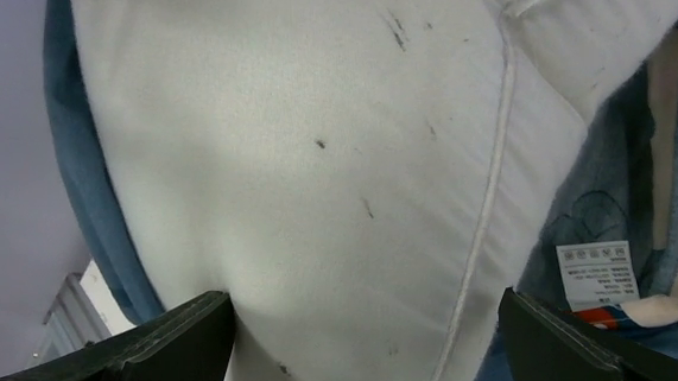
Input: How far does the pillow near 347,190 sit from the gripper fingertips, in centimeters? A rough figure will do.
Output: 4 centimeters.
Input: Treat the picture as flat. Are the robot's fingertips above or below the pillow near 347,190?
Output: Below.
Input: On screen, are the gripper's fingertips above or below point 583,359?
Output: Above.
